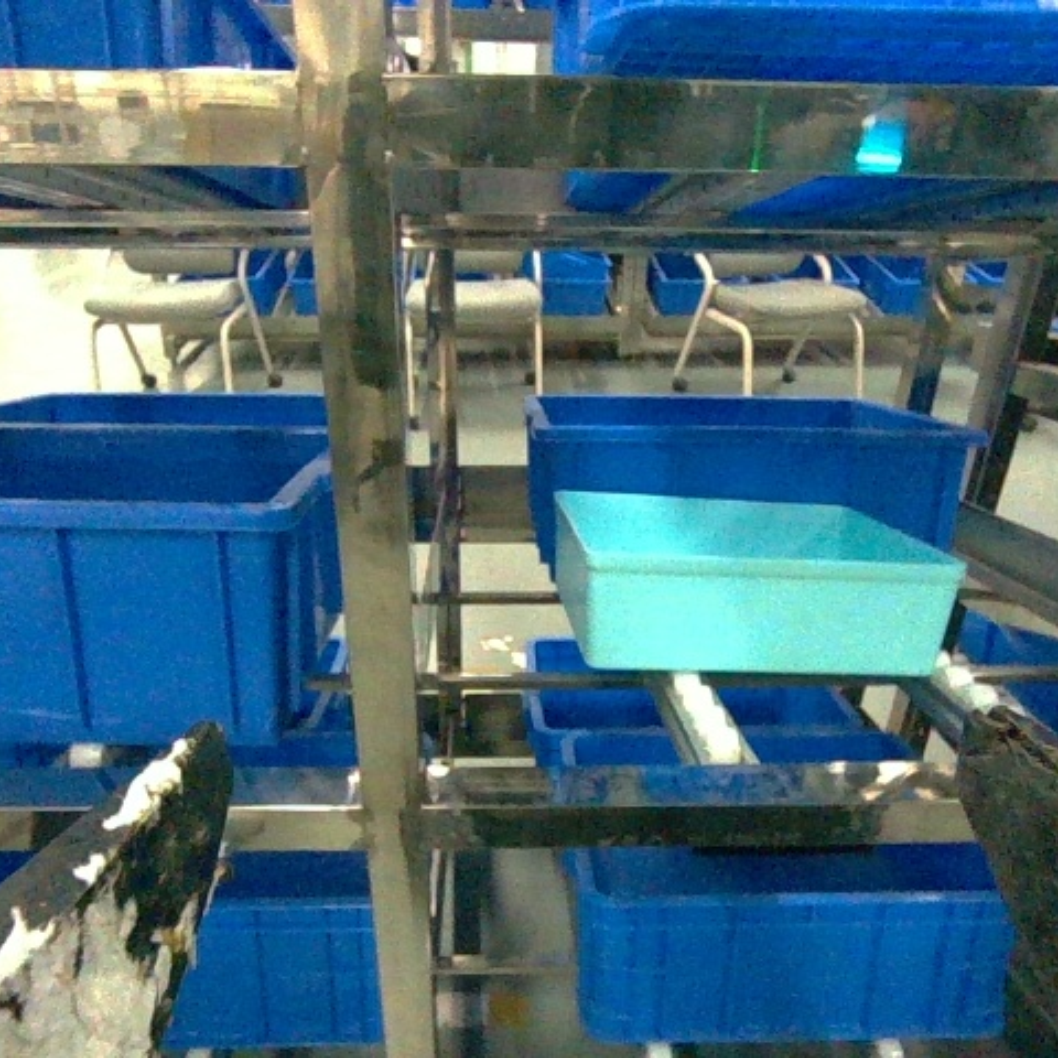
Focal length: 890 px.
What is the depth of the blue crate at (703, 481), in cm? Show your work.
True size ~ 45.9 cm
Edge pixels: (530, 481), (959, 481)
Size in pixels = 959 - 530 = 429 px
Depth = focal length * true size / size in pixels = 890 * 45.9 / 429 = 95.2 cm
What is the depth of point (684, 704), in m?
0.693
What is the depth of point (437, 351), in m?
1.155
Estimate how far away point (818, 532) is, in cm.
93.3
